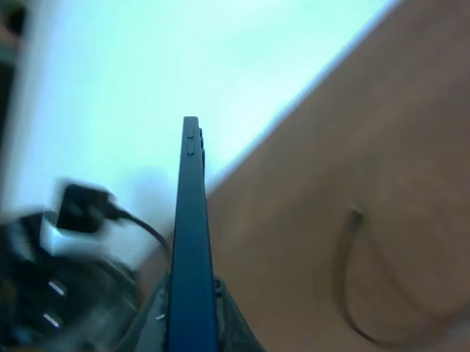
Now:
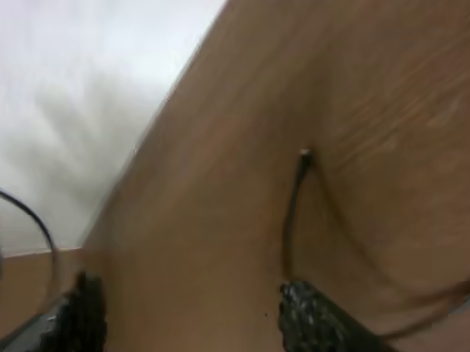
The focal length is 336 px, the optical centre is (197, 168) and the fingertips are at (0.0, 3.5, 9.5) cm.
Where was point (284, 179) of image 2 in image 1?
[337, 229]
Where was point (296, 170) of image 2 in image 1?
[348, 222]
